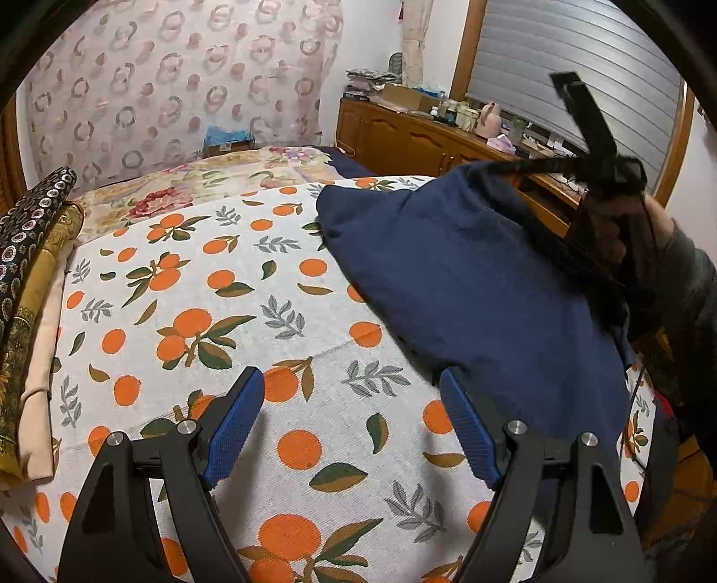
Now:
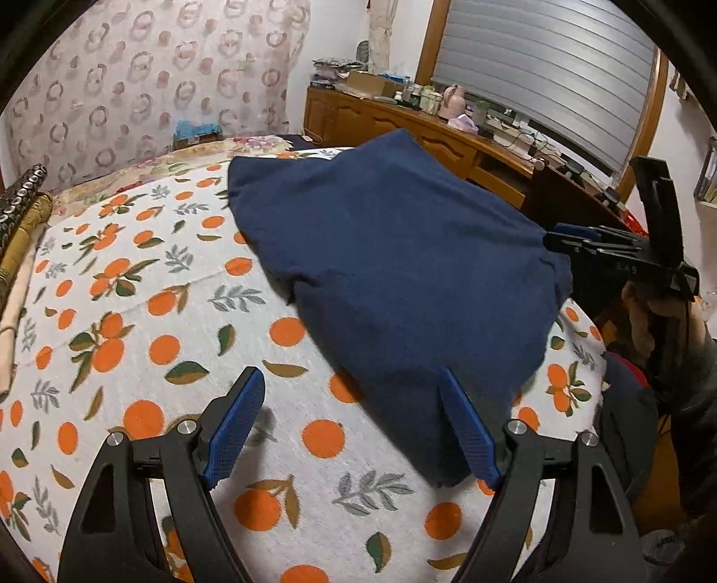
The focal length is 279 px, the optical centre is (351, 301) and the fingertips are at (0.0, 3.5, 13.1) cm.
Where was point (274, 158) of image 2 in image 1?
[359, 189]
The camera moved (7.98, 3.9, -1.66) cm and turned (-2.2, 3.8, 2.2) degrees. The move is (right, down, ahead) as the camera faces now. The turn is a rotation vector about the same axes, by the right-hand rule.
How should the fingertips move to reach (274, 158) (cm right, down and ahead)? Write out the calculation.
In image 1: (359, 189)
Lens distortion: too large to triangulate
Estimated depth ≈ 26.5 cm
Right of the camera ≈ -8.4 cm
Down from the camera ≈ -15.5 cm
From the fingertips = (right, down, depth) - fingertips = (-8.4, -15.5, 26.5) - (0.0, 3.5, 13.1) = (-8.4, -19.0, 13.4) cm
If I closed now, would that point be between the fingertips? no
